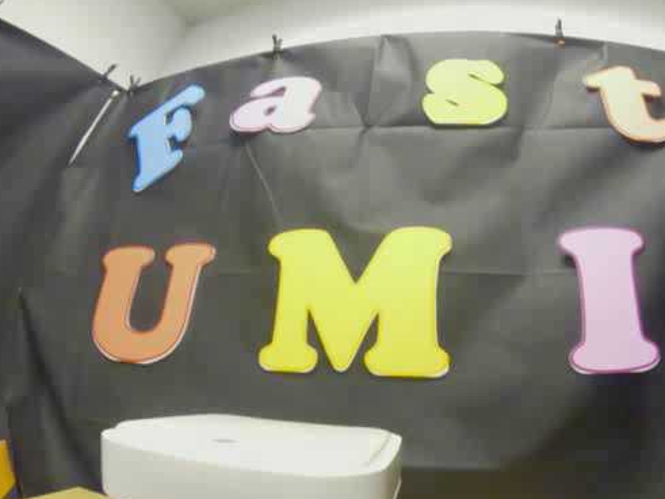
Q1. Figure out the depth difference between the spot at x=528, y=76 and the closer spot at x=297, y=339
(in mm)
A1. 117

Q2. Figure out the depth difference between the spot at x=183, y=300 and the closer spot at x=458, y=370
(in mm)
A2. 200

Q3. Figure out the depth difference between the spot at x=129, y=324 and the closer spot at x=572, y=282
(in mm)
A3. 218

